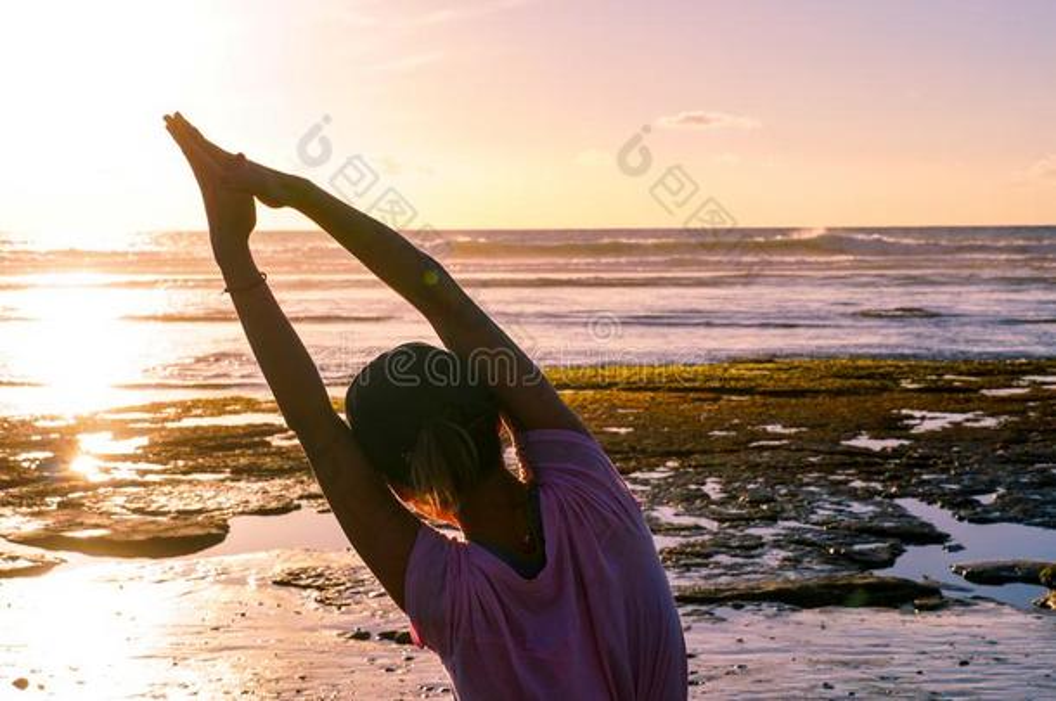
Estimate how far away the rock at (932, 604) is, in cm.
824.6
